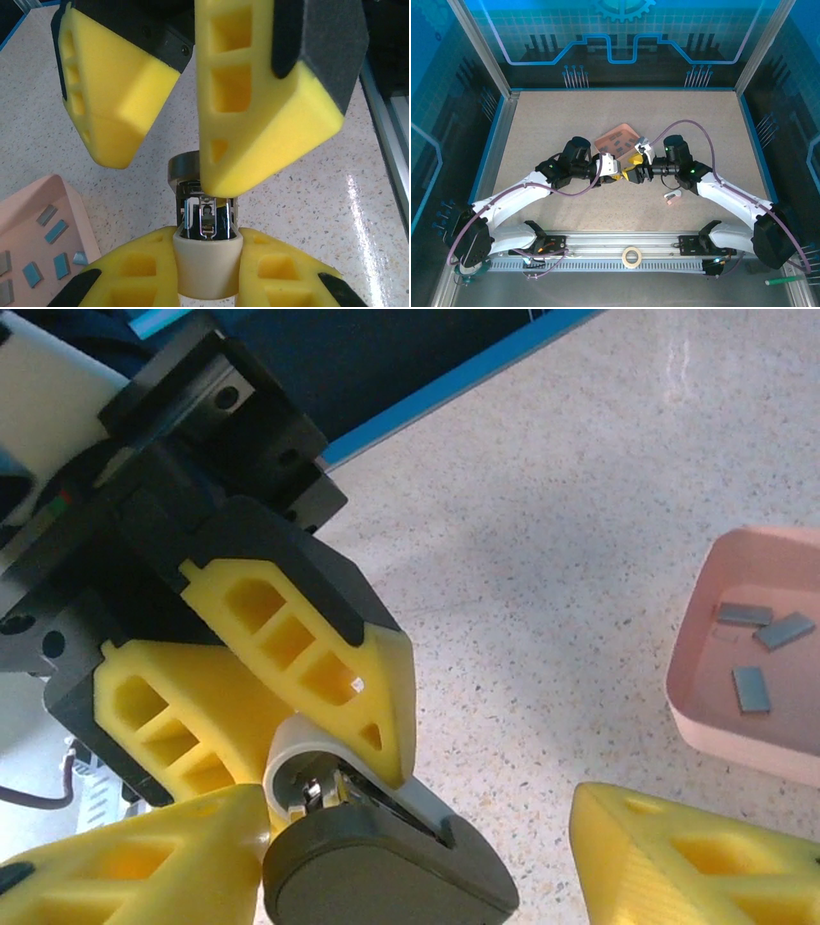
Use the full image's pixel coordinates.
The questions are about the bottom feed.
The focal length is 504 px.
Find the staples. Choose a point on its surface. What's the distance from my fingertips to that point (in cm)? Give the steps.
Where the fingertips would meet: pixel (419, 809), depth: about 9.3 cm
Staples: pixel (749, 688), depth: about 26.2 cm
Forward = object depth - fingertip depth = 26.2 - 9.3 = 16.9 cm
Right of the fingertips: about 17.7 cm
Down from the fingertips: about 0.0 cm
Total distance = sqrt(forward^2 + right^2 + down^2) = sqrt(16.9^2 + 17.7^2 + 0.0^2) = 24.5 cm
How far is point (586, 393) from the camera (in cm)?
50.2
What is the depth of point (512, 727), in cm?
30.8
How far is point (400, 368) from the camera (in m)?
0.657
